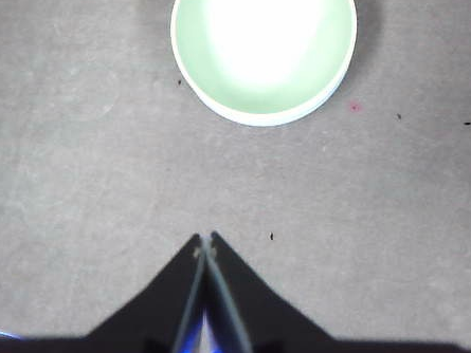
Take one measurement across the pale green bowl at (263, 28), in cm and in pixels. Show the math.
True span ≈ 13.5 cm
Opposite edges: (170, 30), (356, 30)
Span in the image = 356 - 170 = 186 px
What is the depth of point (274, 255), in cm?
40.8
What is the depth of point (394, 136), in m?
0.41
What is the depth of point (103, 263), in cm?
43.0
